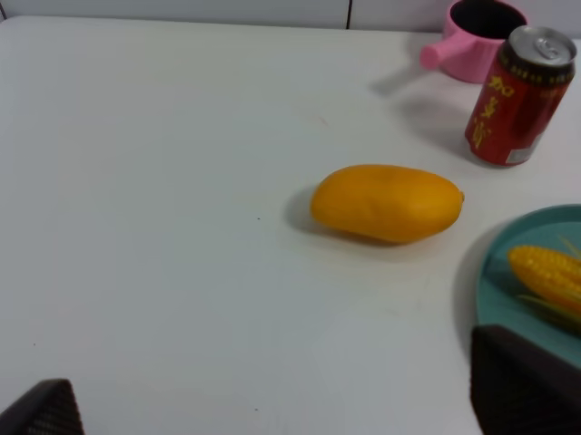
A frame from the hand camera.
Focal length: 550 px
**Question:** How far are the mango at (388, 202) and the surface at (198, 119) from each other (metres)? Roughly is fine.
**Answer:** 0.24

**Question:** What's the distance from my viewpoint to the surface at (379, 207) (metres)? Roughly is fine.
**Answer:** 0.44

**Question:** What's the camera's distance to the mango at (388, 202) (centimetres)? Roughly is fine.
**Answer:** 44

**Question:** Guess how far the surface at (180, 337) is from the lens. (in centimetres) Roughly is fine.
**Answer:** 41

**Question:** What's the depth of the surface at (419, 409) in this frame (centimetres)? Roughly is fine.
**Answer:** 38

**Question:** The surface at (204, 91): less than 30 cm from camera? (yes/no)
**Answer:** no

